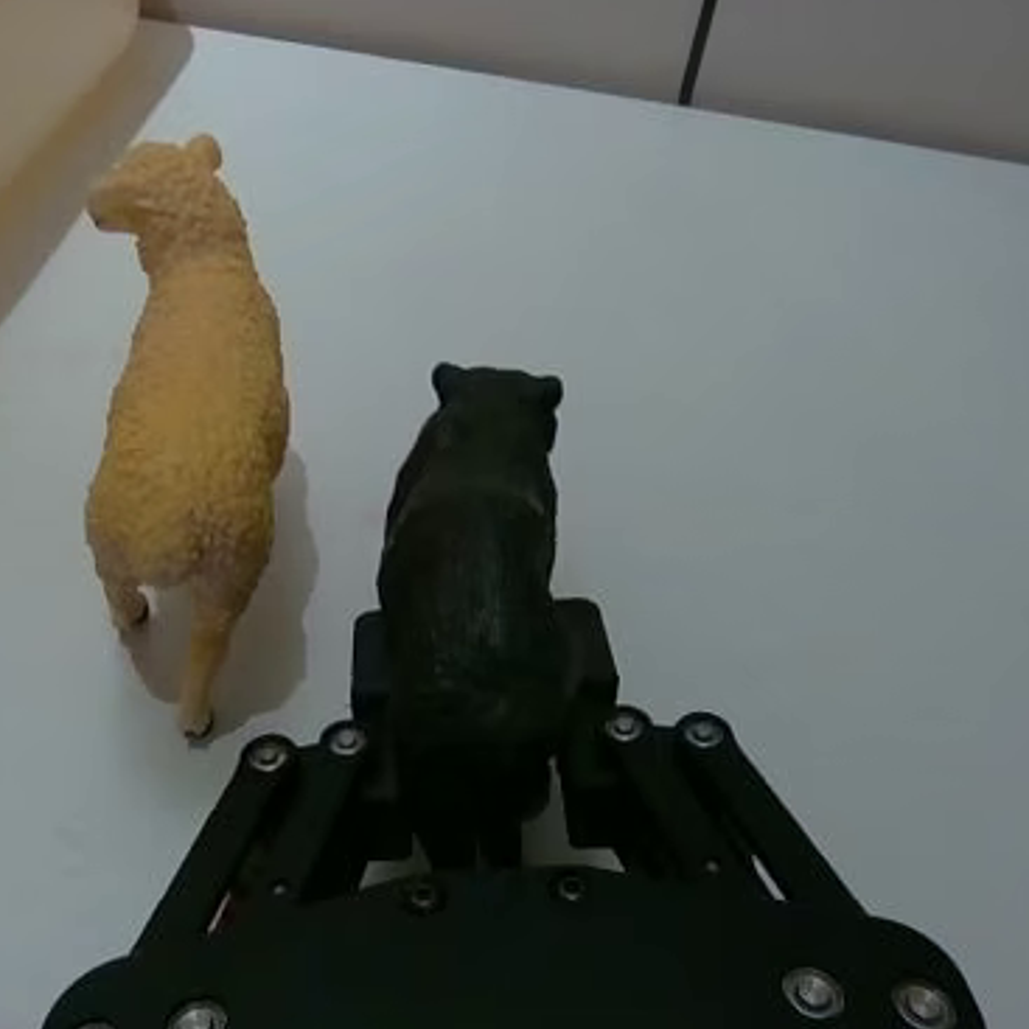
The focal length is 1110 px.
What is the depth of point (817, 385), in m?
0.271
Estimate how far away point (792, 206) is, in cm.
33.6
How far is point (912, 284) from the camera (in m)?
0.310
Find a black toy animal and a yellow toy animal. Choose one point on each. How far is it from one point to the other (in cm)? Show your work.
Black toy animal: at (475, 651), depth ≈ 14.7 cm
Yellow toy animal: at (203, 413), depth ≈ 16.3 cm
Gap in the image plane ≈ 5.1 cm
Depth gap = 16.3 - 14.7 = 1.6 cm
Distance = √(gap in the image plane² + depth gap²) = √(5.1² + 1.6²) = 5.3 cm
